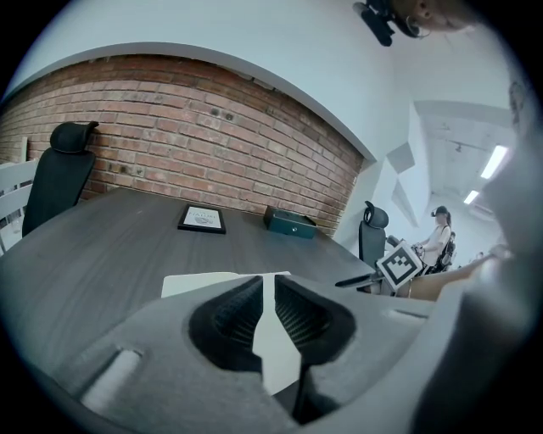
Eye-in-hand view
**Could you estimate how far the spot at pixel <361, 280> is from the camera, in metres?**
0.225 metres

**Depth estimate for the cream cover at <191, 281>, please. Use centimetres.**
19.0 centimetres

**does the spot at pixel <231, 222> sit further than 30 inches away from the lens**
no

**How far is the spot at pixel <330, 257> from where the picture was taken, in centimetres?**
49.9 centimetres

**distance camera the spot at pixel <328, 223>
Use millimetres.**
1025 millimetres

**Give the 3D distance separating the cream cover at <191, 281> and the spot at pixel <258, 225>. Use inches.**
15.9 inches

